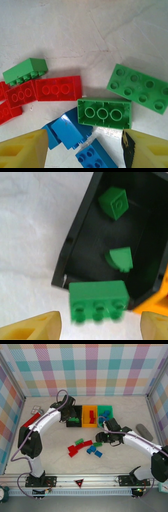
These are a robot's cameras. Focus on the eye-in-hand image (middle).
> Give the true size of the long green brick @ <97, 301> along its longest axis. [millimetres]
Roughly 38 millimetres
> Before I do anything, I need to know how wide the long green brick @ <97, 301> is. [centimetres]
Roughly 2.6 centimetres
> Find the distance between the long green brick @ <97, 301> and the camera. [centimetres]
Roughly 9.5 centimetres
